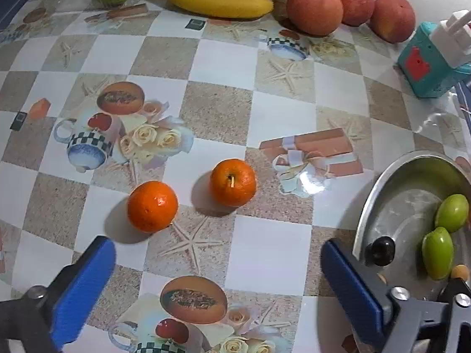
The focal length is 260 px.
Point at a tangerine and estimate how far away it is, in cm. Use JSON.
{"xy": [152, 202], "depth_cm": 17.5}
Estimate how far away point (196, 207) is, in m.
0.210
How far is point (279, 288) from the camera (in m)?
0.188
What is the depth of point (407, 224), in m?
0.205
